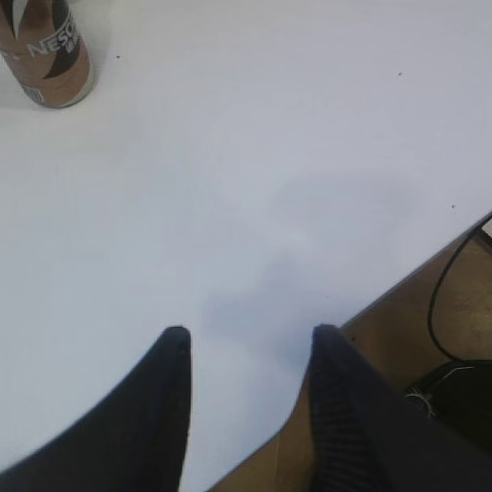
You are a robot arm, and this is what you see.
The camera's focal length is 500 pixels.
gripper has to go right for the bottle? (yes/no)
No.
In the approach direction, what's the distance between the fingertips and the bottle? (Unit: inches) Just the number.
10.4
Based on the wrist camera, what up or down move of the end effector aligns it with the bottle? (Unit: inches)
up: 2.9
